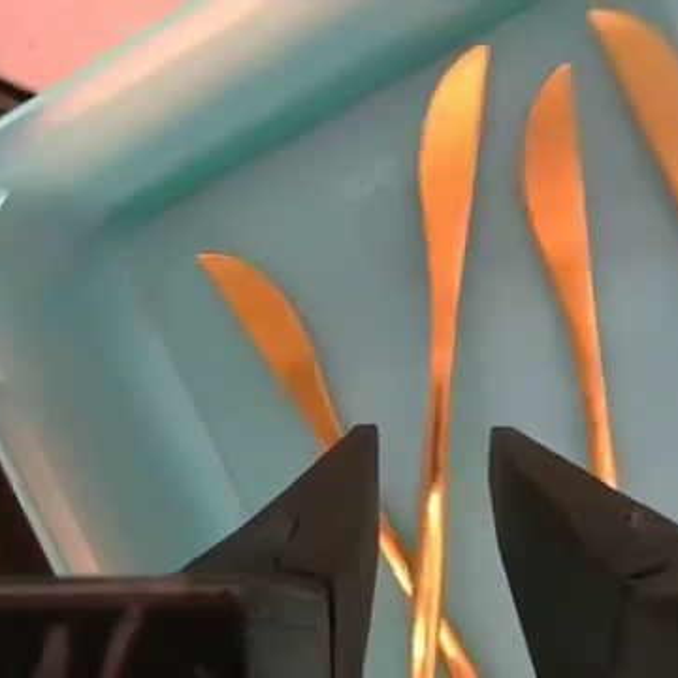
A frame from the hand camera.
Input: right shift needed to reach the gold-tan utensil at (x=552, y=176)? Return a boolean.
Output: True
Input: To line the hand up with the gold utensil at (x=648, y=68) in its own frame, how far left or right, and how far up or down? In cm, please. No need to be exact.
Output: 6 centimetres to the right, 7 centimetres up
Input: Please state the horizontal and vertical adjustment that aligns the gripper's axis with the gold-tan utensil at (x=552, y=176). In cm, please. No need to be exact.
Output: 4 centimetres to the right, 4 centimetres up
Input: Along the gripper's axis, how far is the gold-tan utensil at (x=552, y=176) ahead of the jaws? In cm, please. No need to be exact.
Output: 7 centimetres
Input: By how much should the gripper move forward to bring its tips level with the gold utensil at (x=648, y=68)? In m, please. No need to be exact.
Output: 0.08 metres
